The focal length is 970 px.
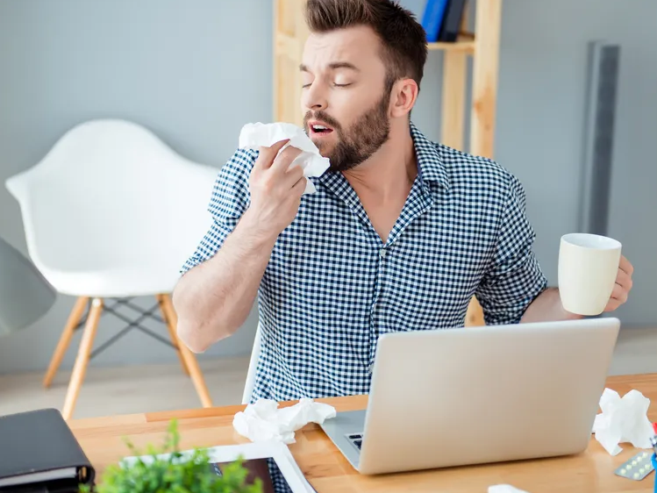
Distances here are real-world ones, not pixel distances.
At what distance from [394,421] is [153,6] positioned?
225cm

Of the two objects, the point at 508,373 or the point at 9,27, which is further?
the point at 9,27

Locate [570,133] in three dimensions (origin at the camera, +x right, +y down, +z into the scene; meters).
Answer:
(0.89, -0.42, 3.57)

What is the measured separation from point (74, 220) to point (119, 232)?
141 mm

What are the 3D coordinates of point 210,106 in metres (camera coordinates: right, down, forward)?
(-0.39, -0.46, 3.21)

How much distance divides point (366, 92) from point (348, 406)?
0.59 m

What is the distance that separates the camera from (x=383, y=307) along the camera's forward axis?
1.67m

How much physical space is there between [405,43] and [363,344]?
549mm

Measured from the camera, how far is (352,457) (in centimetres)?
122

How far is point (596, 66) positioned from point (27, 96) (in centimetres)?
196

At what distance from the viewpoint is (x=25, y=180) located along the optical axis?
2.87 m

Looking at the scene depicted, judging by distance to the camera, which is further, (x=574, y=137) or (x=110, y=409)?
(x=574, y=137)

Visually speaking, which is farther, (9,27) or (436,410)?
(9,27)

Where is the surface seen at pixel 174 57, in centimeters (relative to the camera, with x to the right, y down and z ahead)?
(-49, -61, 314)

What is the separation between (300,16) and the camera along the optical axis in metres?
2.76

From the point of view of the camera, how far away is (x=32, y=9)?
299 centimetres

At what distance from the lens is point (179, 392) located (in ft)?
10.0

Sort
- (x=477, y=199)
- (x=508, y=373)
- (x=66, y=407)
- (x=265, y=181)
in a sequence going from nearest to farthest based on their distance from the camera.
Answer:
(x=508, y=373)
(x=265, y=181)
(x=477, y=199)
(x=66, y=407)

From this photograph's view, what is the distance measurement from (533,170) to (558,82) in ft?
1.08

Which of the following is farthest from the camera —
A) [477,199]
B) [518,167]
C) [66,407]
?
[518,167]

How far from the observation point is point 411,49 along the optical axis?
177cm

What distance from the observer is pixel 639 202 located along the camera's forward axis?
12.1ft

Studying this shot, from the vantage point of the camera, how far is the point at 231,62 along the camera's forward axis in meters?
3.20
